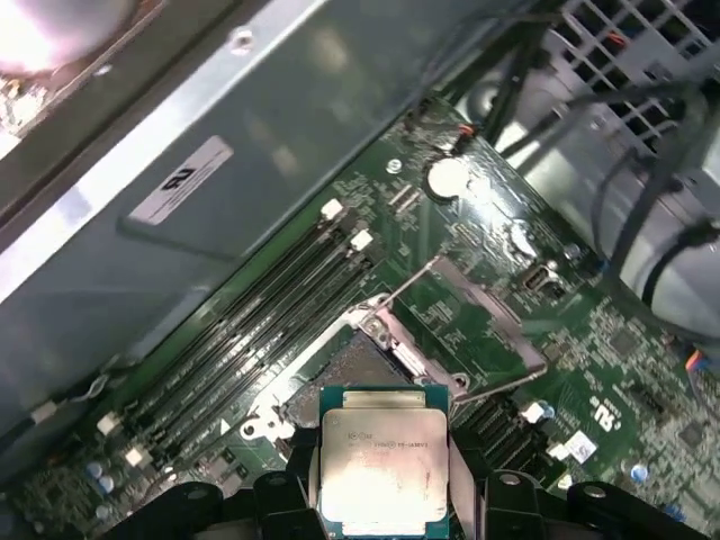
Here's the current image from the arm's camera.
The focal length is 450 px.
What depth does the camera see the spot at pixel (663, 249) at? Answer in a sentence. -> The spot at pixel (663, 249) sits about 9.5 inches away.
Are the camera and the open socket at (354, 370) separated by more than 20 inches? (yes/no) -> no
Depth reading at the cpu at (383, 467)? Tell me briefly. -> 5.9 inches, roughly.
